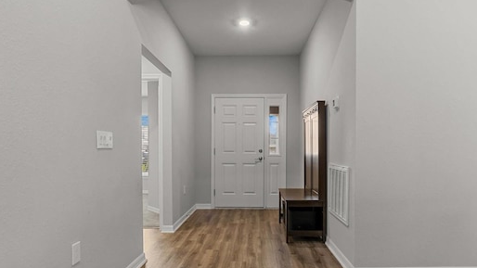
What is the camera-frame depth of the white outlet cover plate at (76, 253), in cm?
193.0
